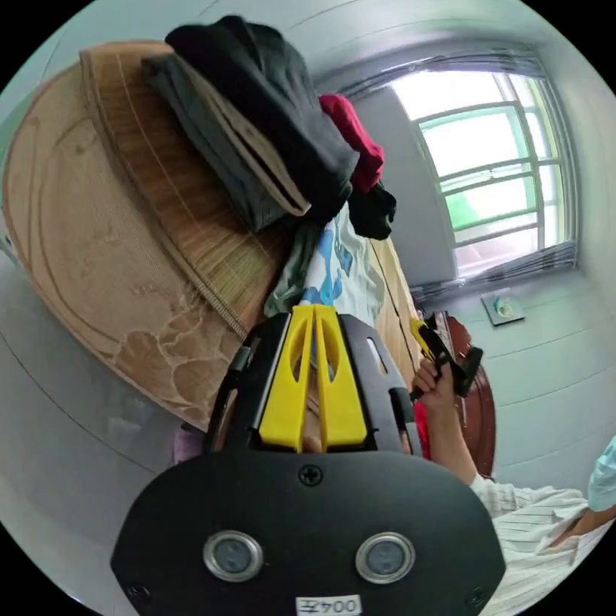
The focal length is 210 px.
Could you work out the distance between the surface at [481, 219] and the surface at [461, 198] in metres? 0.47
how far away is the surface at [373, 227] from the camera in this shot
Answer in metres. 0.77
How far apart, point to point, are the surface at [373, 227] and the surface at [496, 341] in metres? 2.68
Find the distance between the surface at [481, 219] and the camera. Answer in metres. 2.29
